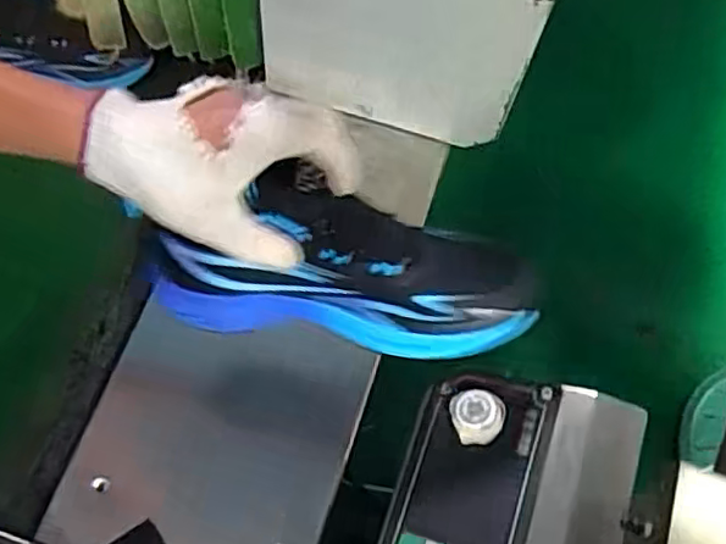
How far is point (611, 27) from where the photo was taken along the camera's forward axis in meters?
1.58

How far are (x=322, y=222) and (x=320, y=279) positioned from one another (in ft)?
0.13

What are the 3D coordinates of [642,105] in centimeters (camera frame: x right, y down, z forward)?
(59.9, -35.8, 160.7)

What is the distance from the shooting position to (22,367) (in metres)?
0.73

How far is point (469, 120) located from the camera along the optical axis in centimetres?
77.6

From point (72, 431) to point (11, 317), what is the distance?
0.470ft

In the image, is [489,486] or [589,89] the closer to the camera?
[489,486]

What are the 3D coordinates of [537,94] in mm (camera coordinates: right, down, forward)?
(388, -395, 1655)

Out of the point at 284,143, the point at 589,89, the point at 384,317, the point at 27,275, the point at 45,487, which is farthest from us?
the point at 589,89

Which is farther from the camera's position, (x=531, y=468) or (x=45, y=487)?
(x=45, y=487)

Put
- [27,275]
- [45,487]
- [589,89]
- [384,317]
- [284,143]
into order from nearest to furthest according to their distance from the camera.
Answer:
1. [284,143]
2. [384,317]
3. [45,487]
4. [27,275]
5. [589,89]

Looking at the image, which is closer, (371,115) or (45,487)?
(45,487)

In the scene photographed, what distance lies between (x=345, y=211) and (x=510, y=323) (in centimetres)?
13.2

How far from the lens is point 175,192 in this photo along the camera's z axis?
0.44 metres

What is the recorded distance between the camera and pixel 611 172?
1.64 meters

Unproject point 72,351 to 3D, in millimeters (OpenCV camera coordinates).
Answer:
(-297, 82, 739)

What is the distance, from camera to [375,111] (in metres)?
0.81

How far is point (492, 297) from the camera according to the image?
19.07 inches

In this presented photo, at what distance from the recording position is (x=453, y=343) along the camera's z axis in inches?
19.84

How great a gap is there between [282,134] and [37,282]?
0.46 m

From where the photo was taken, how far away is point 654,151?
5.262ft

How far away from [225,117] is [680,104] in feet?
4.55

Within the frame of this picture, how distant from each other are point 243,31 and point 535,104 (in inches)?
40.30
